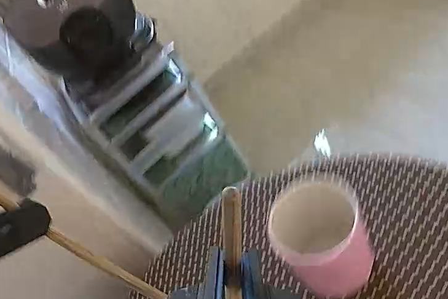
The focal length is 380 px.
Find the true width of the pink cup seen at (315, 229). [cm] I'd estimate 7.6 centimetres.
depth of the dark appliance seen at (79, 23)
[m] About 0.741 metres from the camera.
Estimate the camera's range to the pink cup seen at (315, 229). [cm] Close to 34.1 centimetres.
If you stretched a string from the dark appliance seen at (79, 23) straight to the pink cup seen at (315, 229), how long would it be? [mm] They're about 679 millimetres apart.
